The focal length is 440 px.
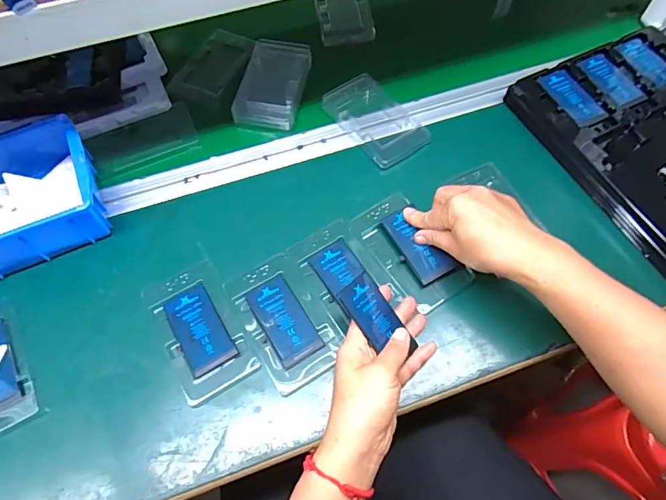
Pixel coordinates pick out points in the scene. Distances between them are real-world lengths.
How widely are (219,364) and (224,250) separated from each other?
0.12m

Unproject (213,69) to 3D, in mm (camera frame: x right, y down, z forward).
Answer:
(-157, -237, 579)

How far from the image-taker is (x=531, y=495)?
1.525 ft

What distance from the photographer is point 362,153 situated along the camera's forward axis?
1.694ft

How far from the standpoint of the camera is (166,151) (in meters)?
0.53

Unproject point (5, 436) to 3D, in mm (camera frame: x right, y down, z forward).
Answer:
(-292, 167, 393)

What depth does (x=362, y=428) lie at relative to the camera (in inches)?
13.16

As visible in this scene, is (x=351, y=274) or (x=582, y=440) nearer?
(x=351, y=274)

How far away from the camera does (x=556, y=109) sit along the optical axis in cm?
52.5

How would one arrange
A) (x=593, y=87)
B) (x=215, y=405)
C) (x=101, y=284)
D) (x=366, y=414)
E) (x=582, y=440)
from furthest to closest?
1. (x=582, y=440)
2. (x=593, y=87)
3. (x=101, y=284)
4. (x=215, y=405)
5. (x=366, y=414)

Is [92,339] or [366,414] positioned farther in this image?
[92,339]

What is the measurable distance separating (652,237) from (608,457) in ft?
1.43

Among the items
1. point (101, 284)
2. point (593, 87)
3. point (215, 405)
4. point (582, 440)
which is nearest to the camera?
point (215, 405)

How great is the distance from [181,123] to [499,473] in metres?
0.55

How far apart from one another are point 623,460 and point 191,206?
0.73 metres

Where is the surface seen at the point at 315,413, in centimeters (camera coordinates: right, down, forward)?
(-1.6, 14.8, 40.1)

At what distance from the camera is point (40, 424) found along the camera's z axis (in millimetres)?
400

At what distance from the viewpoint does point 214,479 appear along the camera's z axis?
0.38 metres

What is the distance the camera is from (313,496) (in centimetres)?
33.3

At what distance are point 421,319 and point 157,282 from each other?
0.880ft

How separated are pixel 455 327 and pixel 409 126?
0.25m

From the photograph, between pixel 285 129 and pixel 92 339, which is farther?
pixel 285 129

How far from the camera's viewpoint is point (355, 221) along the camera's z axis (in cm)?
47.8
